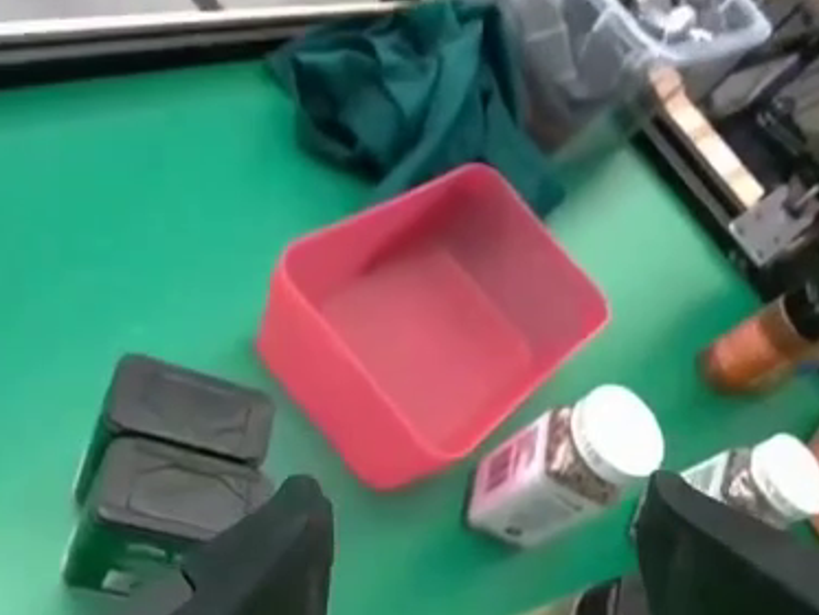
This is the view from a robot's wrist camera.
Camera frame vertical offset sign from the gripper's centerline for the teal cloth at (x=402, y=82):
up
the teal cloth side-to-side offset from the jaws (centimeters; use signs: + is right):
-2.1
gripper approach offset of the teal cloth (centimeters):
39.1
